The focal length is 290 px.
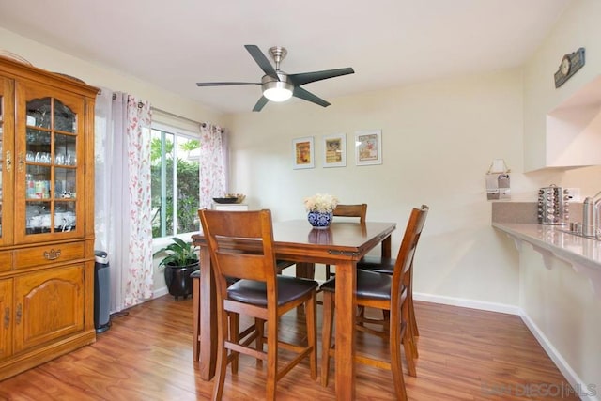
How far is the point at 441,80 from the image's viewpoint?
3.03 metres

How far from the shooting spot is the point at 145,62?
105 inches

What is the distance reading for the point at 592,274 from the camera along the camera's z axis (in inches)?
46.9

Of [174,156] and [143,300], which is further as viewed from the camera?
[174,156]

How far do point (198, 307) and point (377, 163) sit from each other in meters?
2.39

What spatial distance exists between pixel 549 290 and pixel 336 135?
96.8 inches

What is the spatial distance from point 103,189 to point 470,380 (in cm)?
321

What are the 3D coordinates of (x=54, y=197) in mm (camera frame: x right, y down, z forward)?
(-1757, -20, 2074)

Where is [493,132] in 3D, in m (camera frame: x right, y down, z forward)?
(1.89, -0.66, 2.84)

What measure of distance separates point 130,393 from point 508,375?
226cm

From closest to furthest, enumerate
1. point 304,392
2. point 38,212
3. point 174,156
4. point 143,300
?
point 304,392 → point 38,212 → point 143,300 → point 174,156

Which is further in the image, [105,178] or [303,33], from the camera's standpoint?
[105,178]

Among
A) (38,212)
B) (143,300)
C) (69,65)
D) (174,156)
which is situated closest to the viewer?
(38,212)

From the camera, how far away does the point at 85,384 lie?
1730 millimetres

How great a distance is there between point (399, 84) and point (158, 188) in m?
3.00

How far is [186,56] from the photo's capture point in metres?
2.57

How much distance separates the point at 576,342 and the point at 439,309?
1245mm

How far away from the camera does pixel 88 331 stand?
7.23 ft

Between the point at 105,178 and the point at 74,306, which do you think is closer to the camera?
the point at 74,306

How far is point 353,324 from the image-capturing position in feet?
4.76

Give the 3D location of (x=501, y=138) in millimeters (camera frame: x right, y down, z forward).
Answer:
(1955, -601, 2812)

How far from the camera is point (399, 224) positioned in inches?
128

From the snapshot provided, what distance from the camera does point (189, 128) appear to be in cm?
374
